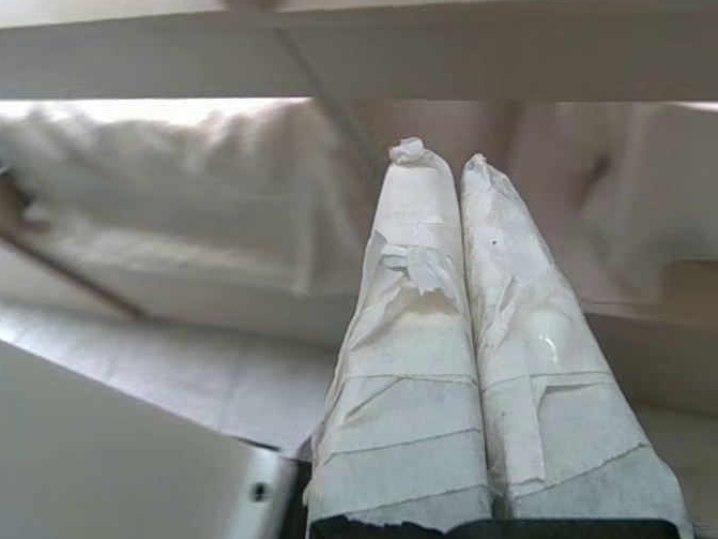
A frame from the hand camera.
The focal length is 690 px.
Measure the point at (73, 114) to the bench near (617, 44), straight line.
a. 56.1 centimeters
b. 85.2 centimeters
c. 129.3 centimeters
b
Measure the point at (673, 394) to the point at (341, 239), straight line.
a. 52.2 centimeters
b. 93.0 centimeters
a
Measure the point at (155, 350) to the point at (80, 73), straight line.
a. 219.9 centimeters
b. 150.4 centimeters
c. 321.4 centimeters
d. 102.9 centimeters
d
